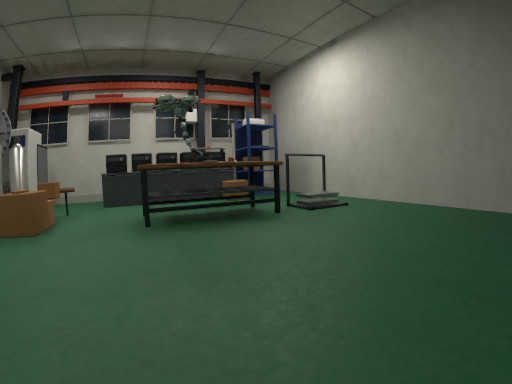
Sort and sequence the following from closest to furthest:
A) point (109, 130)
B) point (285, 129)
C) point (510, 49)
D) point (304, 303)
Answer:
1. point (304, 303)
2. point (510, 49)
3. point (109, 130)
4. point (285, 129)

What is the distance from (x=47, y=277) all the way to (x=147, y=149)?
6511mm

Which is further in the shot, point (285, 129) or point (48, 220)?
point (285, 129)

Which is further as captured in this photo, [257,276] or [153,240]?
[153,240]

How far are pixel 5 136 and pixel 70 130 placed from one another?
3.189 m

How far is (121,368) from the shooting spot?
0.669 metres

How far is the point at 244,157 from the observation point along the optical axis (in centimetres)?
733.3

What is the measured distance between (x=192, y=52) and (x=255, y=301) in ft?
22.979

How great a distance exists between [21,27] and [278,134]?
8121 mm

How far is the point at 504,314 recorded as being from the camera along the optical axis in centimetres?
69.2

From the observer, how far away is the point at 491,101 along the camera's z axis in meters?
2.675

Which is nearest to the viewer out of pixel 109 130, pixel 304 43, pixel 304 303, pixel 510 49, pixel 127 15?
pixel 304 303

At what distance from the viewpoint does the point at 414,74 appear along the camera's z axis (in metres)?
3.922

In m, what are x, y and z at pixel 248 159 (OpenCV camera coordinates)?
(-0.188, -0.816, 6.455)

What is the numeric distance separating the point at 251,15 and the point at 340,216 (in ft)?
14.884

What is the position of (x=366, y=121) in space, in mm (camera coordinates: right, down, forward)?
(2433, -1552, 5196)

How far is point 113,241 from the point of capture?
7.798 feet

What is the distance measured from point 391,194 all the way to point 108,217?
5.340 meters

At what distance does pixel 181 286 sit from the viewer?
1411mm

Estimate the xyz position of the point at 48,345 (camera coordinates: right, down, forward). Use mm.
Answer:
(-849, 628, 680)

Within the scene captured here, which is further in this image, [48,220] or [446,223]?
[48,220]

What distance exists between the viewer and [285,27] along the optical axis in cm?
524.9

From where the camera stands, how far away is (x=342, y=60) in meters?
5.561
